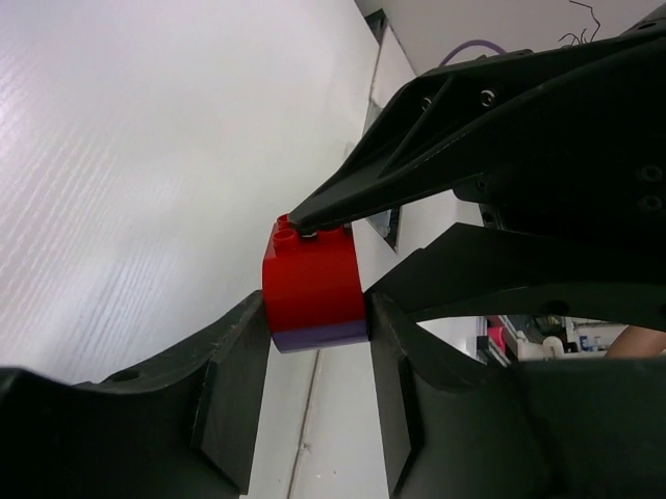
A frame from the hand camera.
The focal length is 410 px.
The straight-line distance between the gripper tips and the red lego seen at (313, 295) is 1.9 cm.
